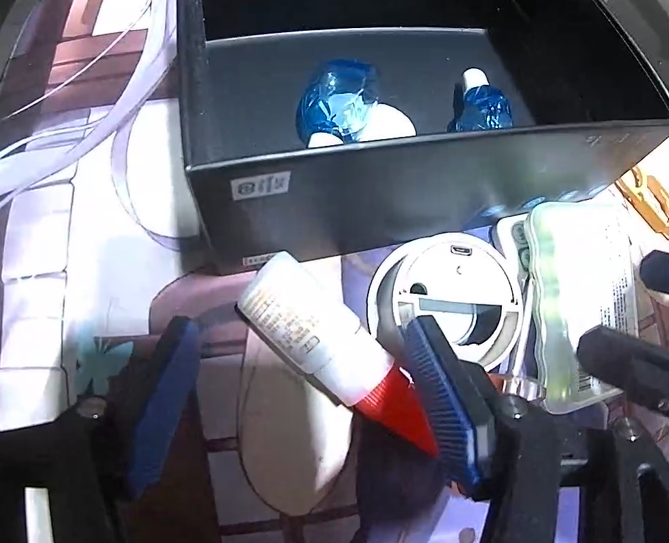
From this vantage point, how far off is the spot at x=299, y=24 (centimetres)? Roughly is fine.
17

How far away from the viewer does the spot at x=137, y=57 sit (centimetres)? Roughly is fine.
17

From this vantage point, how far off is the spot at x=584, y=166 (centimetres)? Roughly is fine.
13

i need the depth for the spot at x=199, y=274
(Unit: centimetres) Roughly is fine.
14

Estimate how far from the lens the spot at x=613, y=237 is. (Unit: centimetres) Roughly is fine.
15

